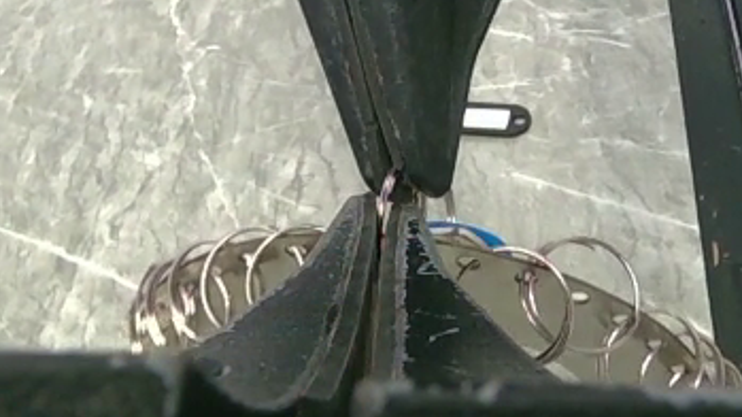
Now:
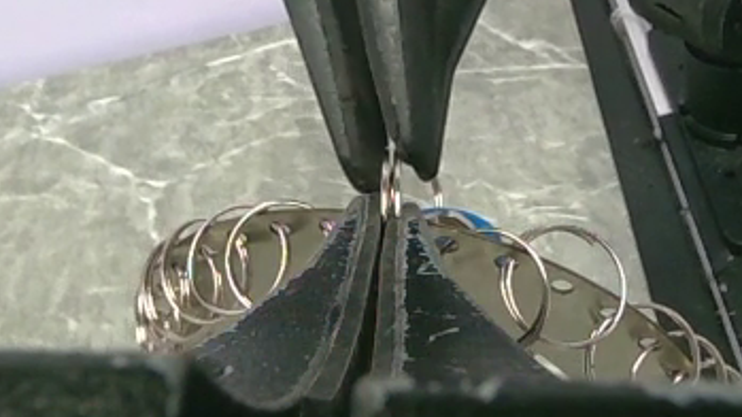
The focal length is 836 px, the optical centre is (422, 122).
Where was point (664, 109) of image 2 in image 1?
out of view
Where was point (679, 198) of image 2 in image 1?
[732, 36]
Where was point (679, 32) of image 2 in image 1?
out of view
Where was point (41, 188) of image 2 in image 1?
out of view
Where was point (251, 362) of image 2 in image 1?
on the gripper
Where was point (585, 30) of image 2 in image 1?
out of view
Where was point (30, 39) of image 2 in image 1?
out of view
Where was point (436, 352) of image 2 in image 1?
on the gripper
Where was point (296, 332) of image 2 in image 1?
on the gripper
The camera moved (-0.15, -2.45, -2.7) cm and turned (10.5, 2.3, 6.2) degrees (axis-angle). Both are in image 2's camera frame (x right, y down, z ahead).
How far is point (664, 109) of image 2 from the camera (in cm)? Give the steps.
Match in image 1: out of view, so can't triangulate
Depth by eye: about 53.3 cm
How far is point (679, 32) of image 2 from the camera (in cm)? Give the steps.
Match in image 1: out of view, so can't triangulate
Depth by eye: about 43.5 cm
